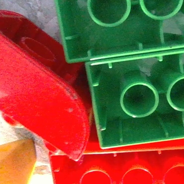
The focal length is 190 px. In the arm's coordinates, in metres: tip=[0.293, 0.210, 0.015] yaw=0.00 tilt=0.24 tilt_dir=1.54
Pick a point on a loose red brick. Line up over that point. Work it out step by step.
Loose red brick: pixel (155, 158)
Going straight down, the gripper lands at: (118, 147)
Offset right in the image ≈ 0.015 m
Offset up in the image ≈ 0.005 m (as if seen from straight overhead; perspective puts the point's pixel below the landing spot)
Image right, in the arm's axes = (cos(yaw), sin(yaw)) = (cos(0.00), sin(0.00)) = (1.000, 0.000)
Image up, in the arm's axes = (-sin(yaw), cos(yaw)) = (0.000, 1.000)
Move = offset right · image right + offset up · image up = 0.015 · (1.000, 0.000) + 0.005 · (0.000, 1.000) = (0.015, 0.005) m
New position = tip + move = (0.293, 0.210) + (0.015, 0.005) = (0.308, 0.215) m
Distance to move = √(0.015² + 0.005²) = 0.016 m
Lined up already (within 0.02 m)? 0.016 < 0.02, so yes
